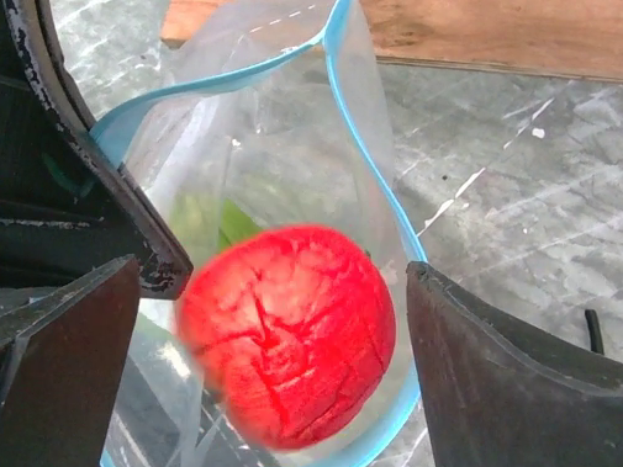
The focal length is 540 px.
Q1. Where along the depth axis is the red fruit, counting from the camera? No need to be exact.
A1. 15cm

